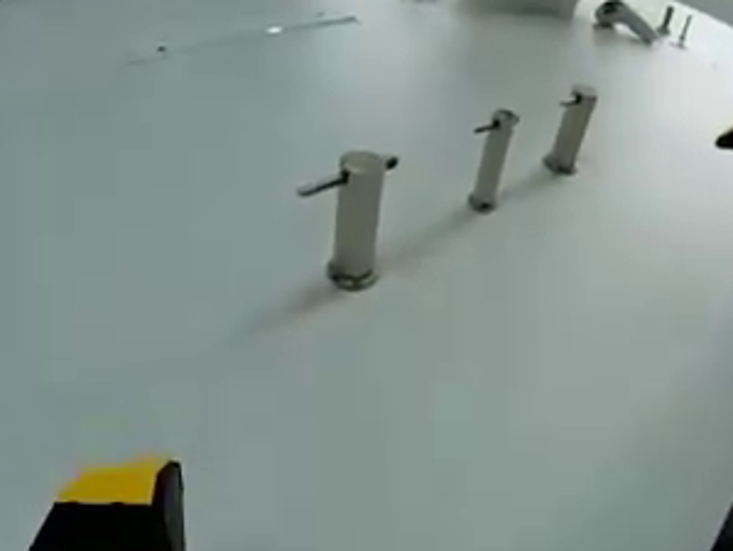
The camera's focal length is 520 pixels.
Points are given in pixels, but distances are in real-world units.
Distance, pixel (643, 346) to pixel (562, 143)?
Answer: Somewhere around 17.3 centimetres.
I need to know which is nearer the camera, pixel (346, 522) or pixel (562, 143).
Answer: Pixel (346, 522) is the nearer one.
Tell me which of pixel (415, 82) and pixel (224, 356) sits nearer to the lens.
Answer: That's pixel (224, 356).
Give me the direct distance from pixel (346, 522) to pixel (138, 226).
Answer: Roughly 19.5 centimetres in a straight line.
What's the z-distance of pixel (717, 434) from the camera?
Answer: Around 19.3 centimetres.
How far off is pixel (138, 226) from whoever took this picture?
Answer: I'd say 27.3 centimetres.
Estimate the distance from the camera to pixel (643, 346).
Answer: It's about 23.4 centimetres away.
how far between pixel (224, 356) and pixel (415, 82)
Answer: The distance is about 33.5 centimetres.
